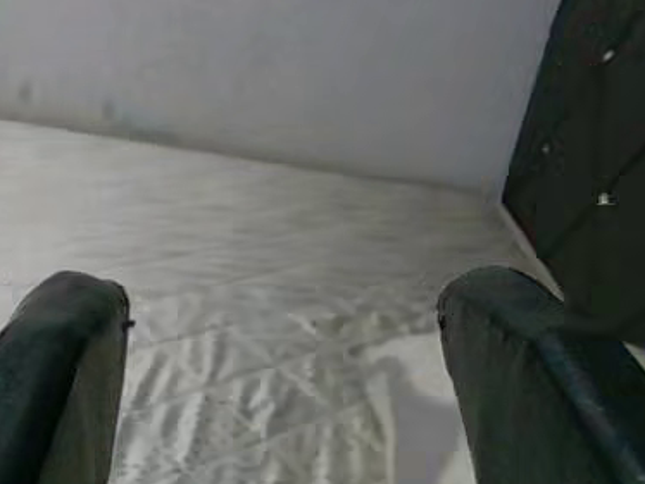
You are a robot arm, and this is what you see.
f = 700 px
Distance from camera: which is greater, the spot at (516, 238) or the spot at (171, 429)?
The spot at (516, 238).

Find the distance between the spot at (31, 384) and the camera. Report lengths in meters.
~0.065 m.

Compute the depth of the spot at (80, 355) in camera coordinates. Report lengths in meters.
~0.072 m.

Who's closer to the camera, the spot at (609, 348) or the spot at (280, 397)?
The spot at (609, 348).

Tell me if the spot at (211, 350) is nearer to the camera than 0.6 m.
No.

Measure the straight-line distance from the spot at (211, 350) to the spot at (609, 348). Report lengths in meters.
~0.754 m.

